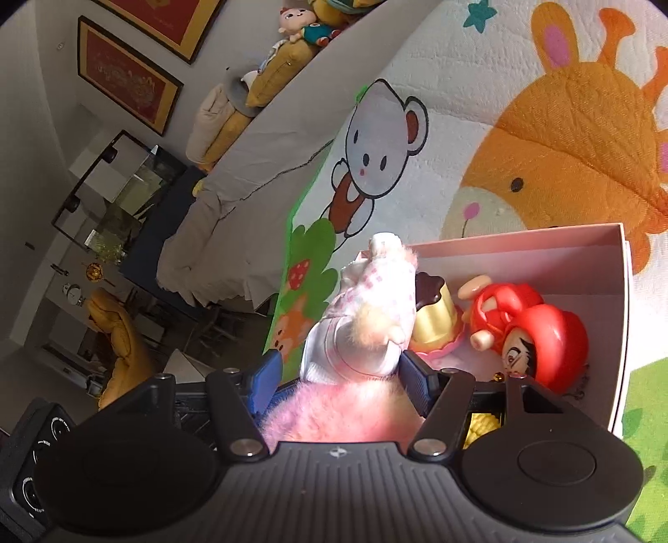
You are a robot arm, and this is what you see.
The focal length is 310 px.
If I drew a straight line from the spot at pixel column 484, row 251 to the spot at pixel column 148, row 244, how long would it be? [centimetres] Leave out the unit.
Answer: 221.0
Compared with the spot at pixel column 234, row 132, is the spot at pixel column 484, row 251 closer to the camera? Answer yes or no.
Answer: Yes
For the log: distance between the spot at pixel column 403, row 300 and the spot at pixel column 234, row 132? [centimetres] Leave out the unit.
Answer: 153.8
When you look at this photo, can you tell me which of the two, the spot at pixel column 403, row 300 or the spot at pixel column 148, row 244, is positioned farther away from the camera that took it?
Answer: spot at pixel column 148, row 244
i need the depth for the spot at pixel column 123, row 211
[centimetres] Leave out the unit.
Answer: 214.2
